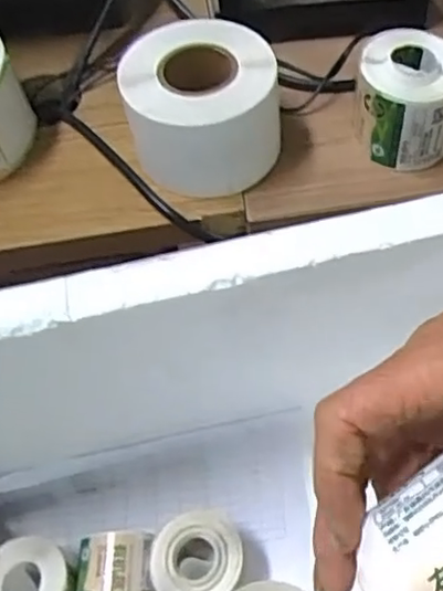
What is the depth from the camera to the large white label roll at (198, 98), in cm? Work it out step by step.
Edges: (198, 19), (198, 198)
True size across the view ≈ 10.6 cm
Size in the image = 198 − 19 = 179 px
Focal length ≈ 700 px
Distance from the camera = focal length × true size / size in the image = 700 × 10.6 / 179 = 41.5 cm
